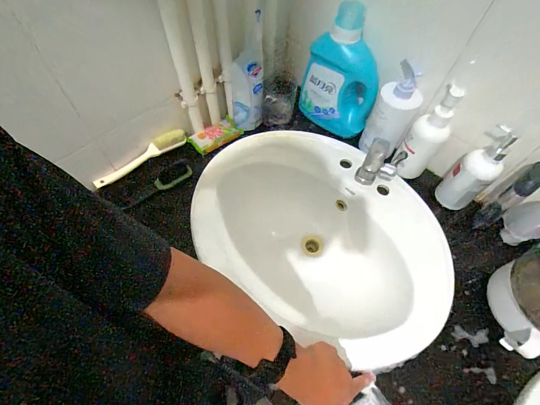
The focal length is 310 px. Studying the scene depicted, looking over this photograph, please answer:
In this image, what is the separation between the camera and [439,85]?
0.592m

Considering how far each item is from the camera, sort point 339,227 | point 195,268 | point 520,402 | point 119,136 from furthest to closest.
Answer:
point 339,227 → point 119,136 → point 520,402 → point 195,268

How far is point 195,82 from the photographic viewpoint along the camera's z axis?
654mm

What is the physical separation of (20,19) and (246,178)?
1.488 ft

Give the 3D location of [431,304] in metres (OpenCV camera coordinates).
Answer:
(0.293, 0.185, 0.555)

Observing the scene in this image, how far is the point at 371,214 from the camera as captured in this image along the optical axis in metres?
0.660

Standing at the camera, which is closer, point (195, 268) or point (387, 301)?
point (195, 268)

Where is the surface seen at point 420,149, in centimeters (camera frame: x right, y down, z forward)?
(31.9, -11.2, 64.2)

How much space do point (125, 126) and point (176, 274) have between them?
426mm

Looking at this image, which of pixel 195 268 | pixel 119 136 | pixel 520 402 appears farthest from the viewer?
pixel 119 136

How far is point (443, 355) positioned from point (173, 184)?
60.3 cm

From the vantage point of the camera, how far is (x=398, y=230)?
63.7cm

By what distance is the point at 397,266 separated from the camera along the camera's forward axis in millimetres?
617

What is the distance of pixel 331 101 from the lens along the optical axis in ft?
2.287

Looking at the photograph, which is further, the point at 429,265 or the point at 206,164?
the point at 206,164

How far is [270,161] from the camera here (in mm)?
694

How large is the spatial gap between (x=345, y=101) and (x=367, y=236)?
306 millimetres

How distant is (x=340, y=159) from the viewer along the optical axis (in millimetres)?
700

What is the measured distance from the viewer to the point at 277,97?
697mm

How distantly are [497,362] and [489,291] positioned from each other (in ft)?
0.372

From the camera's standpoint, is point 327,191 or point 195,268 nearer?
point 195,268

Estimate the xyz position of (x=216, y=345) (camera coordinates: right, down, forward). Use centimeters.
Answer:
(-6.2, 16.4, 35.4)

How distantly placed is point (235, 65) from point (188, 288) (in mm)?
490
